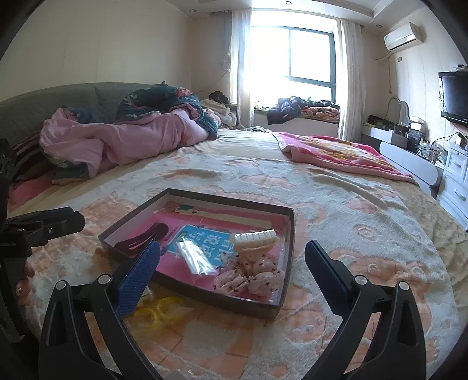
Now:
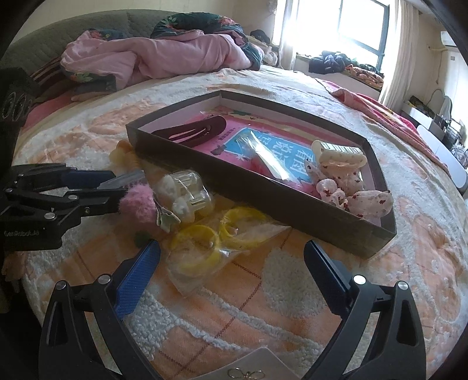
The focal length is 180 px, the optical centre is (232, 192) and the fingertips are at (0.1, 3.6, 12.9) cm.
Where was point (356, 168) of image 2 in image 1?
[268, 248]
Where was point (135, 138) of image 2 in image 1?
[105, 247]
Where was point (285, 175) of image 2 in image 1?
[205, 268]
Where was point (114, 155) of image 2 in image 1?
[94, 258]
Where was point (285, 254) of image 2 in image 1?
[199, 322]
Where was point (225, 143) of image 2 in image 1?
[168, 244]
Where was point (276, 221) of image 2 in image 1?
[197, 302]
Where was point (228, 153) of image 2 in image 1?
[169, 253]
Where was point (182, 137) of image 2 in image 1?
[137, 244]
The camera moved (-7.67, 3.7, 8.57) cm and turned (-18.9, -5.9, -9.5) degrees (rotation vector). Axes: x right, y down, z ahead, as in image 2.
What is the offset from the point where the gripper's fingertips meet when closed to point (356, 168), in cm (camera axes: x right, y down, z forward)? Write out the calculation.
In image 1: (268, 248)
Lens distortion: too large to triangulate
Estimated depth ≈ 17.7 cm
Right of the camera ≈ 15.0 cm
Down from the camera ≈ -2.9 cm
Offset = (right, down, depth) - fingertips = (15.0, -2.9, 17.7) - (0.1, 3.6, 12.9) = (14.9, -6.5, 4.8) cm
Between the fingers? no
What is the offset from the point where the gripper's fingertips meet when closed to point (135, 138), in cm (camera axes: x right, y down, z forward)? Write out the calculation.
In image 1: (105, 247)
Lens distortion: too large to triangulate
Estimated depth ≈ 17.9 cm
Right of the camera ≈ -11.1 cm
Down from the camera ≈ -6.2 cm
Offset = (right, down, depth) - fingertips = (-11.1, -6.2, 17.9) - (0.1, 3.6, 12.9) = (-11.2, -9.8, 5.0) cm
Between the fingers? no
